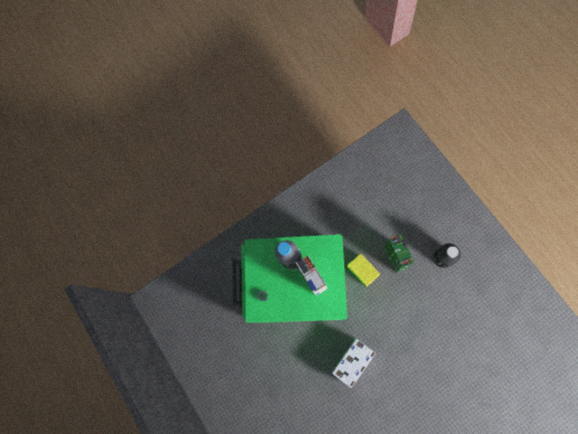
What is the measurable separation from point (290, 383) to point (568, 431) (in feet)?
2.62

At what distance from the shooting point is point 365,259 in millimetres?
1475

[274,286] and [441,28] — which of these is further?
[441,28]

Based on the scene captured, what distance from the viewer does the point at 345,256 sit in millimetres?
1524

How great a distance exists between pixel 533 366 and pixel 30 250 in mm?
2178

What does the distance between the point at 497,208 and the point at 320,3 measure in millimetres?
1336

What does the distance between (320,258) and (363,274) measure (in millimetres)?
203

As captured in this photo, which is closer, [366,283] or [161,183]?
[366,283]

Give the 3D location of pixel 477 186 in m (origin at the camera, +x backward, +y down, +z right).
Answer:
(-2.150, -0.136, 0.846)

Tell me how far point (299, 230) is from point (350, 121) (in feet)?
3.00

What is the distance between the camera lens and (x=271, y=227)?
1569 mm

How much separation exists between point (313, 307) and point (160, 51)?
176.5 cm

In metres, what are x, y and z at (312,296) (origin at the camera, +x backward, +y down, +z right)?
(-1.313, 0.217, 0.063)

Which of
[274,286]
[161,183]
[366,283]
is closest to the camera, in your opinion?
[274,286]

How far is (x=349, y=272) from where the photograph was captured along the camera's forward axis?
1.51 m

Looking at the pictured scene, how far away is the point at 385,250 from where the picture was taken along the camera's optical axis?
1513mm

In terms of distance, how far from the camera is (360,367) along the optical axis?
1.37 metres

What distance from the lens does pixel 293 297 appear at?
131.8 centimetres

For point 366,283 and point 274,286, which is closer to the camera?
point 274,286

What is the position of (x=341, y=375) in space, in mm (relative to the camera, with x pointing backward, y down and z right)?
(-1369, 453, 151)

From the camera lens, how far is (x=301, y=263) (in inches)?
46.10

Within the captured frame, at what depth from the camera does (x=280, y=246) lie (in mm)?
1158

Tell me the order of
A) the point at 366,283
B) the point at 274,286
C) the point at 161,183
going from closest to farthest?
the point at 274,286 < the point at 366,283 < the point at 161,183
